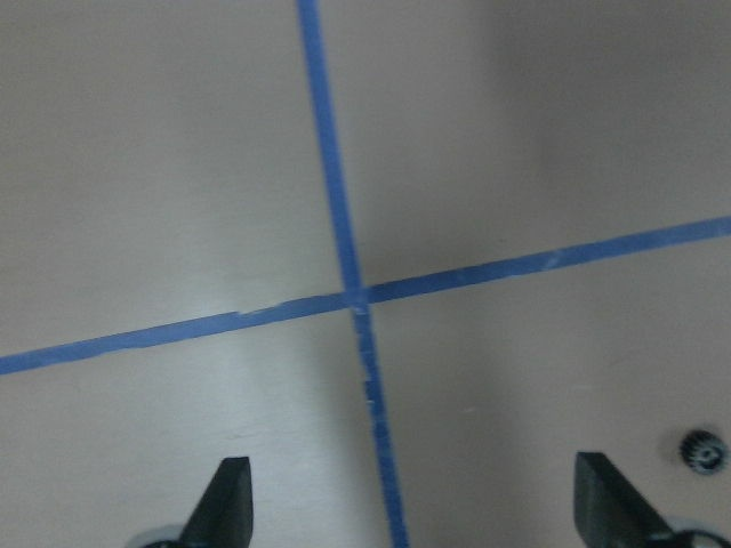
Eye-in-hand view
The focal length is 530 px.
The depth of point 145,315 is 28.0 centimeters.
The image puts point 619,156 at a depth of 26.3 centimeters.
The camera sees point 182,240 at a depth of 27.4 centimeters.
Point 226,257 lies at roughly 27.5 centimeters from the camera.
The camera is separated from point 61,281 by 27.8 centimeters.
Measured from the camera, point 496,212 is 26.9 centimeters away.
